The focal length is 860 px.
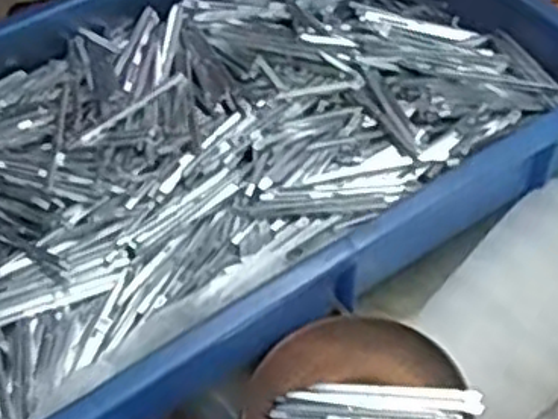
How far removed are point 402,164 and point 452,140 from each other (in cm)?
3.8

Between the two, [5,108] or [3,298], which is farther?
[5,108]

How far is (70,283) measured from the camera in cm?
49.9

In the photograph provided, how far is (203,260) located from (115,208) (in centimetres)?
6.5

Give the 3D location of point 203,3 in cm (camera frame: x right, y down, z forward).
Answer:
(-5.3, -14.5, 60.6)

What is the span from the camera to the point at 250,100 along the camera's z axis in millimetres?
550

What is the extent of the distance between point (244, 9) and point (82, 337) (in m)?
0.265

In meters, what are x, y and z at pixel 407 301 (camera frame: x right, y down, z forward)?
(0.075, 0.053, 0.504)

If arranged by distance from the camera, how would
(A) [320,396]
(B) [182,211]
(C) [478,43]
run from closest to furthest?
1. (A) [320,396]
2. (B) [182,211]
3. (C) [478,43]

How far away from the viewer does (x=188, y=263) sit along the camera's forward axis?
1.648ft

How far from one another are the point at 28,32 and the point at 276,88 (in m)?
0.168

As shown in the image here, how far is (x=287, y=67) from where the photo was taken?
1.857 feet

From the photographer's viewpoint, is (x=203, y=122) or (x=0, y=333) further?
(x=203, y=122)

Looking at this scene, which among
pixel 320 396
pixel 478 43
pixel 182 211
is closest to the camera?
pixel 320 396

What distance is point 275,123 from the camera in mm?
544

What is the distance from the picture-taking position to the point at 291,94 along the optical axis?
1.825 ft

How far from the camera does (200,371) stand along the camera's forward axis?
17.46 inches

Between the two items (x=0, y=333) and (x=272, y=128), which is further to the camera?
(x=272, y=128)

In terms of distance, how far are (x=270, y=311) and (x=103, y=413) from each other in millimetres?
95

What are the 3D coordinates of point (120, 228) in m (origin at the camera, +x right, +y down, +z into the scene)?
(-0.095, 0.011, 0.517)

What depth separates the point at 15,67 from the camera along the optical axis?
1.863 feet

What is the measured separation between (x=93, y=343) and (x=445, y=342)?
19.4cm

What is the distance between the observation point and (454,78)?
21.86 inches
